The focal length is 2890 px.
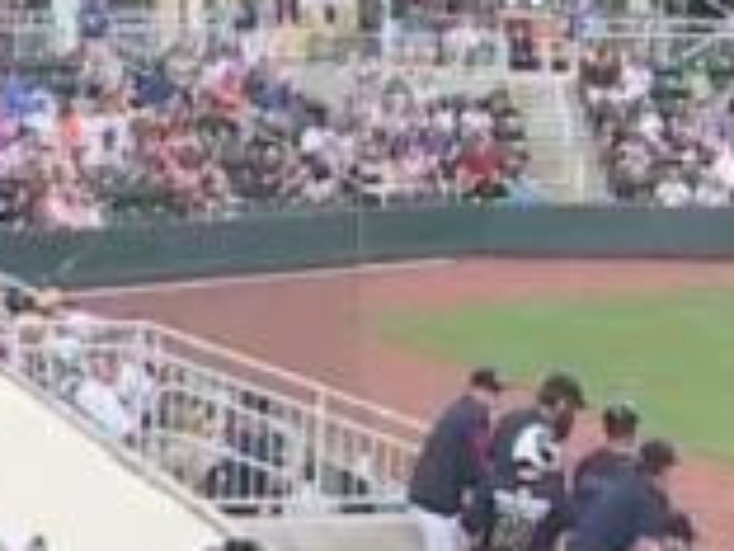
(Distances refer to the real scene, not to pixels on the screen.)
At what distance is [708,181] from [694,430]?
12.5m

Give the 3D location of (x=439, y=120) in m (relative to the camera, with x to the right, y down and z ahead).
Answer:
(0.70, -1.49, 27.79)

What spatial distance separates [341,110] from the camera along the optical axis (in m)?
21.6

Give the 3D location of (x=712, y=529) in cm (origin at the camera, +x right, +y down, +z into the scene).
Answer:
(201, 148, 1711)

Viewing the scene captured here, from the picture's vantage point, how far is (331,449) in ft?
53.4

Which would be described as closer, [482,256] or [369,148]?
[369,148]

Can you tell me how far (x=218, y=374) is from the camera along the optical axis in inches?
664

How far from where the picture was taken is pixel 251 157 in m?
23.3

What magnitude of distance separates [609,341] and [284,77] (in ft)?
23.7

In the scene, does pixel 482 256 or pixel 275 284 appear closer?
pixel 275 284

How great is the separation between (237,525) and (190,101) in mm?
10198

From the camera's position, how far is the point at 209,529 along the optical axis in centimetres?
1197

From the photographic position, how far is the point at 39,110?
76.8ft

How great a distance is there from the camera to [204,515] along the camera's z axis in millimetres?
12307

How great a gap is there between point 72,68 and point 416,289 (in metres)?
6.28

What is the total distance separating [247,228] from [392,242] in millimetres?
7066

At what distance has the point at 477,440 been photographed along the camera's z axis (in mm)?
14013

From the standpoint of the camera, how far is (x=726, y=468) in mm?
19450

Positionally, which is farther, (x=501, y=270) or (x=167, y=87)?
(x=501, y=270)

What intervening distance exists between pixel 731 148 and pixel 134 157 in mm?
10639

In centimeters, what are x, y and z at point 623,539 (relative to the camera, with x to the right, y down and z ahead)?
(101, 104, 1159)
